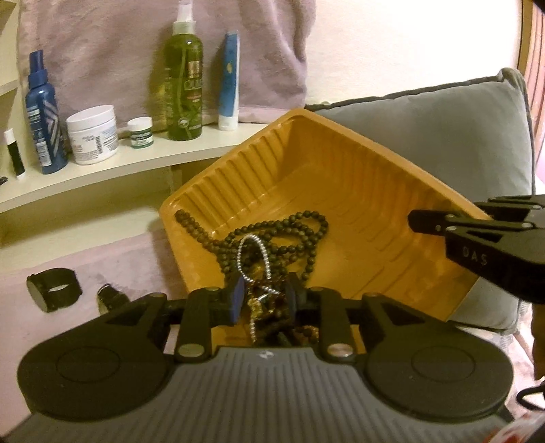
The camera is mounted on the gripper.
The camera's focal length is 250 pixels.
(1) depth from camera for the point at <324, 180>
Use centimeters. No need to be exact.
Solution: 29
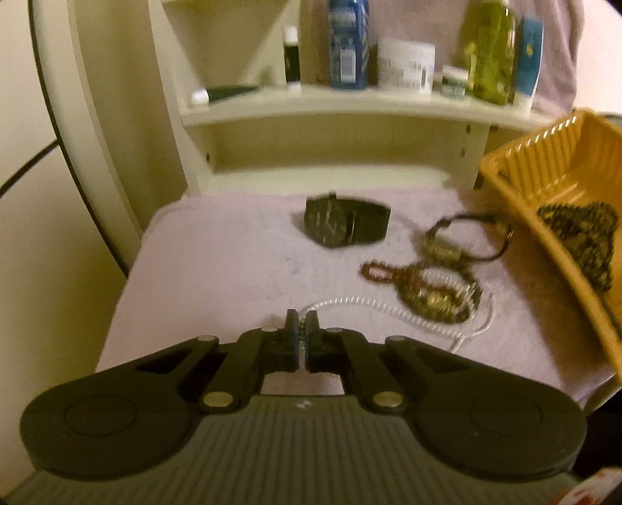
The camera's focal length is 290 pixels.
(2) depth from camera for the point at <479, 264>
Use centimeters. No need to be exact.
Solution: 20
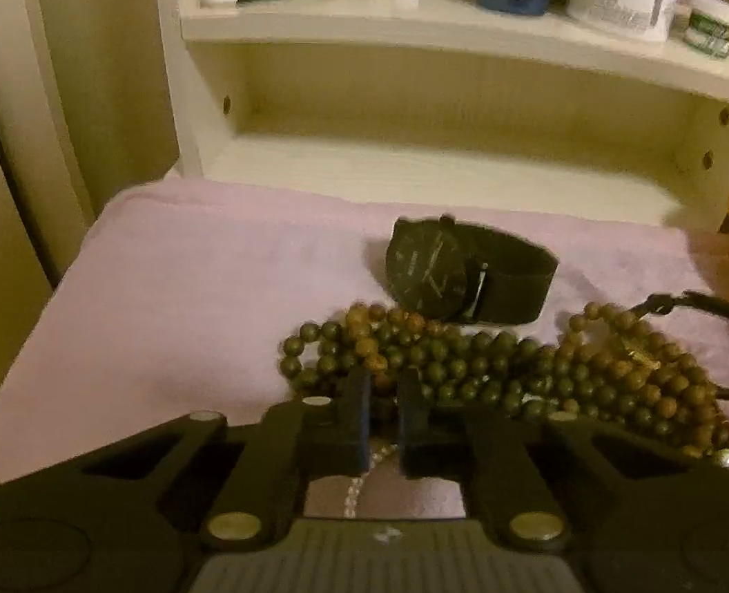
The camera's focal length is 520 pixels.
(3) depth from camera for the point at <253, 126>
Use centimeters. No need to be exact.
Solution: 33
